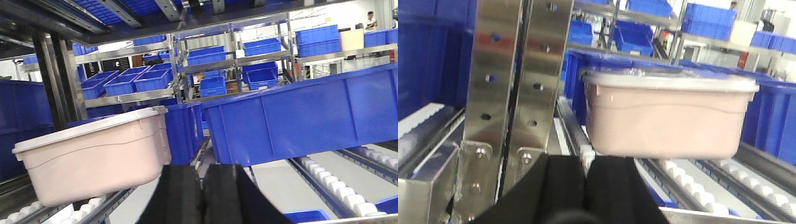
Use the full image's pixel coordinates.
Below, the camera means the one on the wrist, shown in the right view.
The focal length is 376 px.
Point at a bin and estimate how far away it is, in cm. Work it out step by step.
Pixel: (667, 113)
Edge pixels: (586, 110), (745, 112)
Span in pixels = √((745 − 586)² + (112 − 110)²) = 159 px
Actual span ≈ 27.2 cm
Depth = focal length × actual span ÷ span in pixels = 376 × 27.2 ÷ 159 = 64.3 cm
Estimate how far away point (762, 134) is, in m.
0.806
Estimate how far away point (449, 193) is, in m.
0.418
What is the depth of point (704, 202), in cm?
52.5
